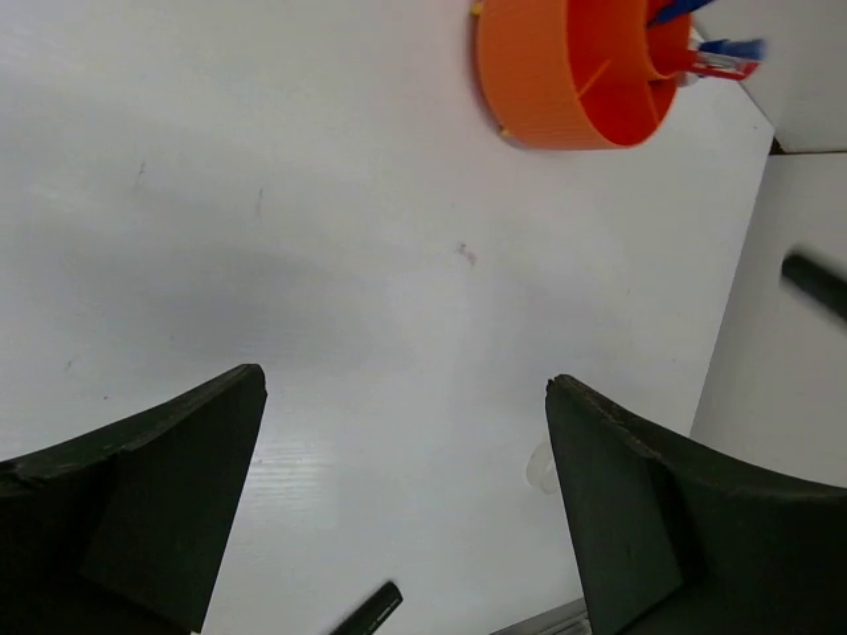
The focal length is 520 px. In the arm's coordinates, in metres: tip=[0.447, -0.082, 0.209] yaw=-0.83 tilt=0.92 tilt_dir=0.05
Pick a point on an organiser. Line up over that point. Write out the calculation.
Organiser: pixel (549, 93)
Spot straight below the gripper: (195, 293)
Offset right in the picture ≈ 0.204 m
Offset up in the picture ≈ 0.121 m
Picture right, in the arm's axes = (cos(yaw), sin(yaw)) = (cos(-0.83), sin(-0.83)) = (0.675, -0.738)
Picture up, in the arm's axes = (-sin(yaw), cos(yaw)) = (0.738, 0.675)
Move = offset right × picture right + offset up × picture up = 0.204 × (0.675, -0.738) + 0.121 × (0.738, 0.675) = (0.227, -0.069) m
Target = tip + move = (0.447, -0.082) + (0.227, -0.069) = (0.674, -0.151) m
Distance to move = √(0.227² + (-0.069)²) = 0.237 m
Lined up before the move (within 0.02 m)? 0.237 ≥ 0.02, so no
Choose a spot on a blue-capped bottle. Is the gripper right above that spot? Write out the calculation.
Blue-capped bottle: pixel (727, 56)
Spot straight below the gripper: (195, 293)
Offset right in the picture ≈ 0.296 m
Offset up in the picture ≈ 0.146 m
Picture right, in the arm's axes = (cos(yaw), sin(yaw)) = (cos(-0.83), sin(-0.83)) = (0.675, -0.738)
Picture up, in the arm's axes = (-sin(yaw), cos(yaw)) = (0.738, 0.675)
Move = offset right × picture right + offset up × picture up = 0.296 × (0.675, -0.738) + 0.146 × (0.738, 0.675) = (0.308, -0.120) m
Target = tip + move = (0.447, -0.082) + (0.308, -0.120) = (0.755, -0.202) m
Distance to move = √(0.308² + (-0.120)²) = 0.331 m
Lined up (within 0.02 m)? 0.331 ≥ 0.02, so no
